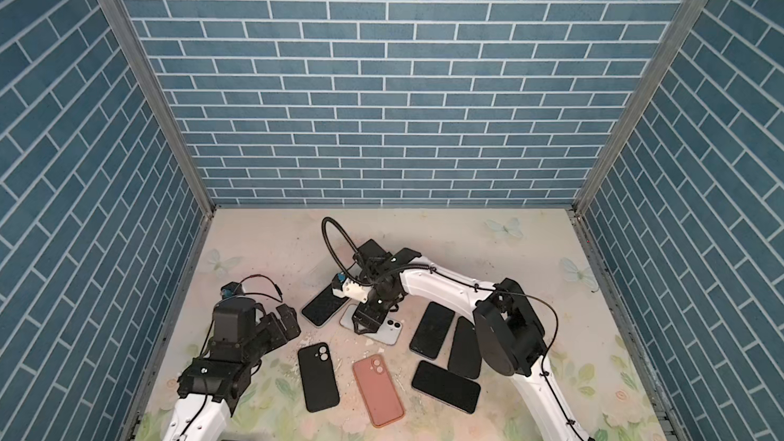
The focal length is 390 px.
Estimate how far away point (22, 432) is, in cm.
61.4
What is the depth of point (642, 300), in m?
0.991
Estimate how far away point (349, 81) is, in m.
0.952
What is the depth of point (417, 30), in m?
0.860
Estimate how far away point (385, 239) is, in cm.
115.3
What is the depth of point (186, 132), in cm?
106.1
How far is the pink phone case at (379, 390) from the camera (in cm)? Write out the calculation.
Actual size: about 14.8 cm
Opposite edges: (368, 358), (390, 423)
Size in pixels = sqrt((390 - 368)^2 + (423 - 358)^2) = 69 px
Distance = focal length * actual size / size in pixels = 390 * 14.8 / 69 = 83.7 cm
